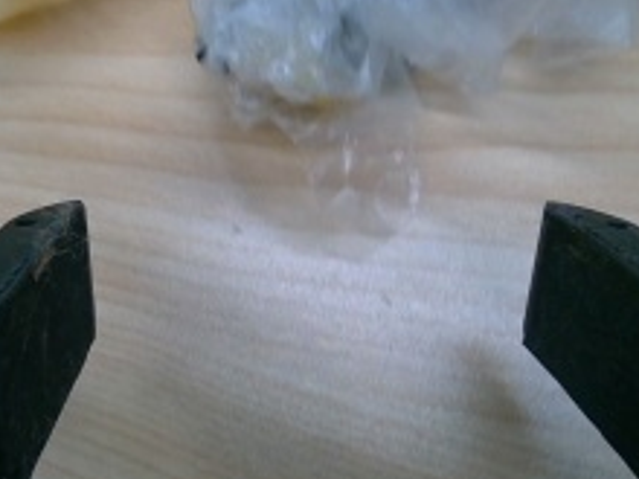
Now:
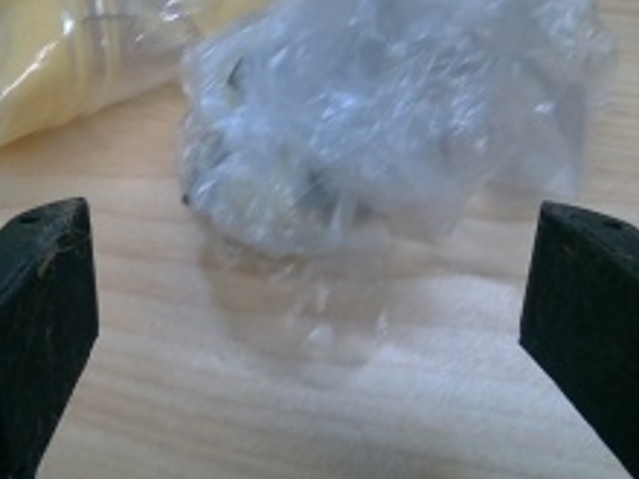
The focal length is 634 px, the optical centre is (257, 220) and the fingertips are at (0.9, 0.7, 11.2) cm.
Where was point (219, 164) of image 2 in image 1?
[236, 7]
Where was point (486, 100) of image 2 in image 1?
out of view
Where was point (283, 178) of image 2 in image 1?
[306, 20]
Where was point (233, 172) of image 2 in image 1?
[253, 16]
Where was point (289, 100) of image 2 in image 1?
out of view
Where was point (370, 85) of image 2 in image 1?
out of view
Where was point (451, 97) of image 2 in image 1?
out of view
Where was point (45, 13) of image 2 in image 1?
out of view
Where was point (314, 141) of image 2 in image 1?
out of view
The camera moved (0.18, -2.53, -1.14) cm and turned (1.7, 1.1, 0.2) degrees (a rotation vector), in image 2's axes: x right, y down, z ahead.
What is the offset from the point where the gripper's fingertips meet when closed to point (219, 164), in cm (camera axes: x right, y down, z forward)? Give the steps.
Same point in image 1: (236, 7)
Lens distortion: small
Corrected for the turn = (236, 7) rotated by (-1.7, -1.1, -0.2) degrees = (223, 28)
Parallax in y = 28 − 164 = -136 px
Pixels from centre = 28 − 220 = -192 px
Depth = (focal length × move down − pixels from centre × move ahead) / parallax = (634 × (-2.53) − (-192) × (-1.14)) / (-136) = (-1604.02 − 218.88) / (-136) = -1822.9 / (-136) = 13.4 cm
Right of the camera = (x − centre x) × depth / focal length = (219 − 257) × 13.4 / 634 = -0.8 cm
Down from the camera = (y − centre y) × depth / focal length = (164 − 220) × 13.4 / 634 = -1.2 cm
Offset = (right, down, depth) − fingertips = (-0.8, -1.2, 13.4) − (0.9, 0.7, 11.2) = (-1.7, -1.9, 2.2) cm
If I closed now, would that point be between the fingertips? no
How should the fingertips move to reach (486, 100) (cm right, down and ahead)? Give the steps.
Same point in image 1: out of view, so can't triangulate
Depth ≈ 12.3 cm
Right of the camera = (x − centre x) × depth / focal length = (486 − 257) × 12.3 / 634 = 4.4 cm
Down from the camera = (y − centre y) × depth / focal length = (100 − 220) × 12.3 / 634 = -2.3 cm
Offset = (right, down, depth) − fingertips = (4.4, -2.3, 12.3) − (0.9, 0.7, 11.2) = (3.5, -3.0, 1.1) cm
If I closed now, would that point be between the fingertips? no
